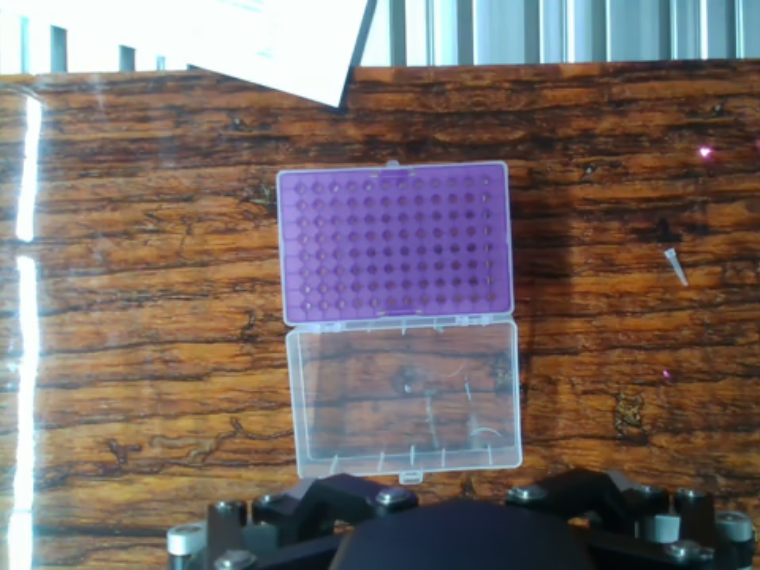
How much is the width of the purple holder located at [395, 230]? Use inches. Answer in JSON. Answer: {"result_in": 3.1}
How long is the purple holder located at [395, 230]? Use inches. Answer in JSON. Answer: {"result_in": 4.8}
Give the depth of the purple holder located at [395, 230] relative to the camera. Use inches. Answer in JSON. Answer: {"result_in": 14.9}
